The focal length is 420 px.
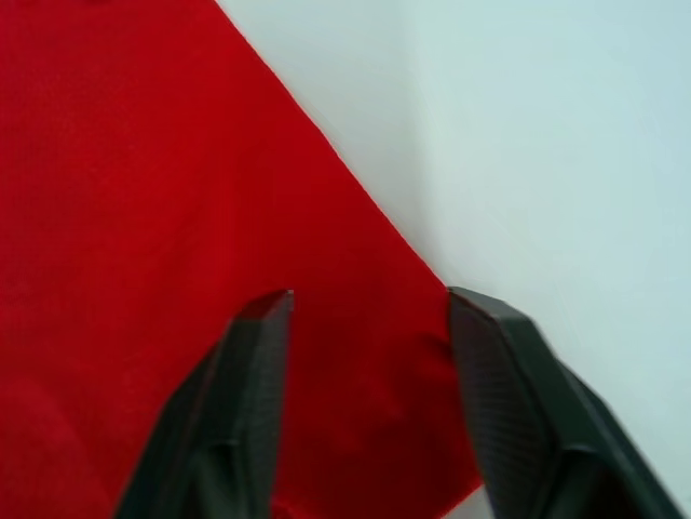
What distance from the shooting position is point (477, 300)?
0.283 feet

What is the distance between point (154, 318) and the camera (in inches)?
3.89

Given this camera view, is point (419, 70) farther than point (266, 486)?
Yes

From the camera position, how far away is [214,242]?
10.4 cm

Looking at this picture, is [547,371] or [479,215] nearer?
[547,371]

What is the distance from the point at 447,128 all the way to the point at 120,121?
0.295ft

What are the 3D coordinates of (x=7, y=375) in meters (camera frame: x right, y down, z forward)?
(-0.076, 0.026, 0.094)

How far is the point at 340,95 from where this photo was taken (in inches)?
4.66

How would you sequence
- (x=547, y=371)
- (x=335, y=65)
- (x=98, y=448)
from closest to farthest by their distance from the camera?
(x=547, y=371), (x=98, y=448), (x=335, y=65)

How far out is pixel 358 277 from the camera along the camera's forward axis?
0.323 feet

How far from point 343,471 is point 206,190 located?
0.248 feet

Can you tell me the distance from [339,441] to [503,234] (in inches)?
2.58

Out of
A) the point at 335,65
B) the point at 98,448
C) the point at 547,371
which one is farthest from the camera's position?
the point at 335,65

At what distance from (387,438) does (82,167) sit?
0.10 metres

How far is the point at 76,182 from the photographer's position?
113mm

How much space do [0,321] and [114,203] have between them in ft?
0.12

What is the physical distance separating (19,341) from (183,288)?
0.04 metres

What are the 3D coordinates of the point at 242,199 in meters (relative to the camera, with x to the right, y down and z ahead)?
(-0.027, -0.015, 0.111)

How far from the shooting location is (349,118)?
117mm

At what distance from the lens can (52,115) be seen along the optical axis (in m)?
0.11

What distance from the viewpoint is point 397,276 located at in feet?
0.32

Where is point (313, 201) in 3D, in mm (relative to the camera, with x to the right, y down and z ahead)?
(-9, -15, 110)

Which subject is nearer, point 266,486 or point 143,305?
point 266,486
